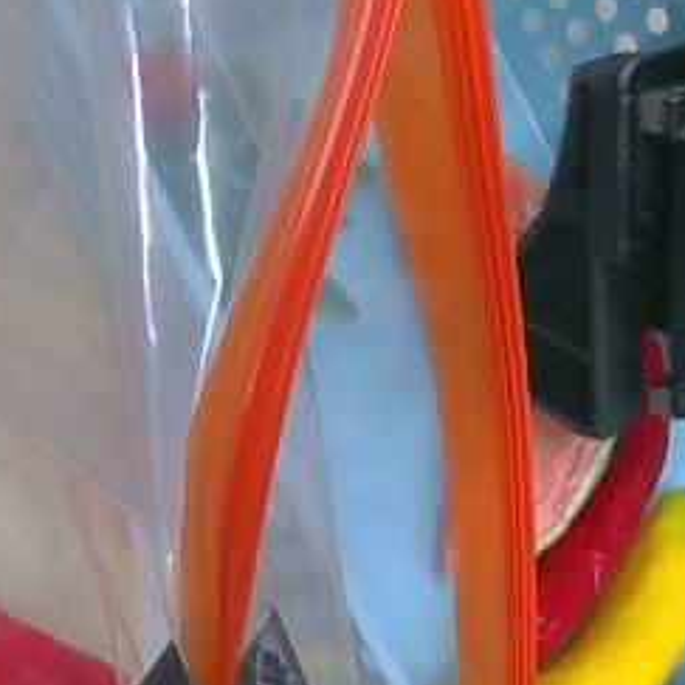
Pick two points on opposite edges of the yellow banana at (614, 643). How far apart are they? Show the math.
Physical size ≈ 3.0 cm
Edge pixels: (584, 623), (666, 679)
Size in pixels = sqrt((666 - 584)^2 + (679 - 623)^2) = 99 px
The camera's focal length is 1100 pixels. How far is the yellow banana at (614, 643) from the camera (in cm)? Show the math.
Distance = focal length * physical size / size in pixels = 1100 * 3.0 / 99 = 33.3 cm
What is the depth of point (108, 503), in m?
0.330
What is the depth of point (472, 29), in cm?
10.4
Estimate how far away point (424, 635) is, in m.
0.356
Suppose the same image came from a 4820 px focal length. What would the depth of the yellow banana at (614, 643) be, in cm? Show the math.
Distance = focal length * physical size / size in pixels = 4820 * 3.0 / 99 = 146.1 cm
